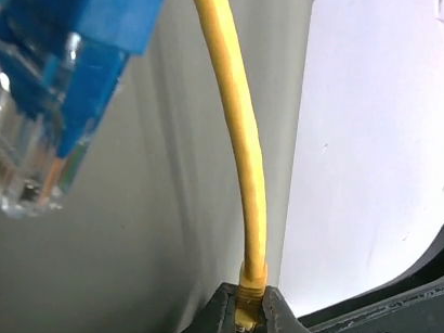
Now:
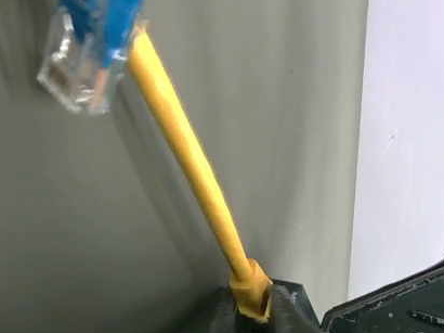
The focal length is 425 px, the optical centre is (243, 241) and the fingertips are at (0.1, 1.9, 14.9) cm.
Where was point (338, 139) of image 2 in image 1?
[279, 150]
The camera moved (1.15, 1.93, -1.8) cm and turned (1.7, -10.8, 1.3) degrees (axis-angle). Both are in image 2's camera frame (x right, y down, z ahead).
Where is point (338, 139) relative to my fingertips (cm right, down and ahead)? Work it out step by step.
Match in image 1: (279, 150)
Lens distortion: small
Corrected for the turn = (279, 150) rotated by (-1.7, 10.8, -1.3) degrees = (359, 159)
Shift in x = 359 - 338 = 21 px
Pixels from centre = 359 - 243 = 116 px
Depth = (focal length · move right - pixels from centre · move ahead) / shift = (425 · 1.15 - 116 · (-1.8)) / 21 = (488.75 - (-208.8)) / 21 = 697.55 / 21 = 33.2 cm
Right of the camera = (x - centre x) · depth / focal length = (338 - 243) · 33.2 / 425 = 7.4 cm
Down from the camera = (y - centre y) · depth / focal length = (139 - 241) · 33.2 / 425 = -8.0 cm
Offset = (right, down, depth) - fingertips = (7.4, -8.0, 33.2) - (0.1, 1.9, 14.9) = (7.3, -9.9, 18.3) cm
If I closed now, would that point be between the fingertips? no
